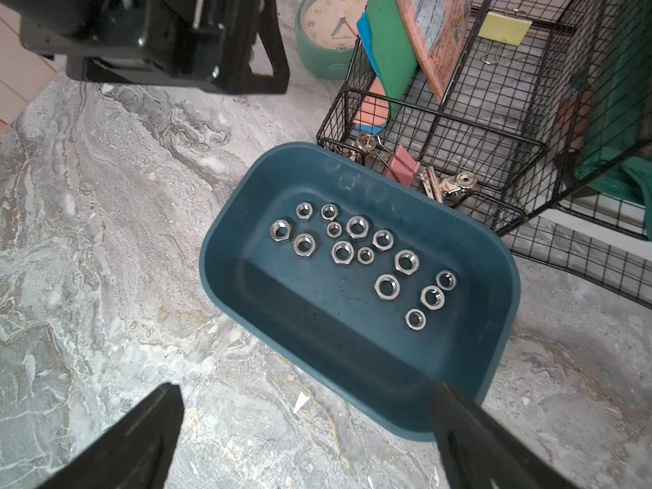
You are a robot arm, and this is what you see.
Find the distance between the surface at (381, 362) and the surface at (194, 157). In m, please. No need to be exact. Answer: 0.32
Find the distance between the surface at (58, 190) and the surface at (244, 122). In m, please. No need to be exact. Answer: 0.26
Find the distance between the surface at (195, 438) and the surface at (585, 101). In m, please. No need to be exact. Answer: 0.42
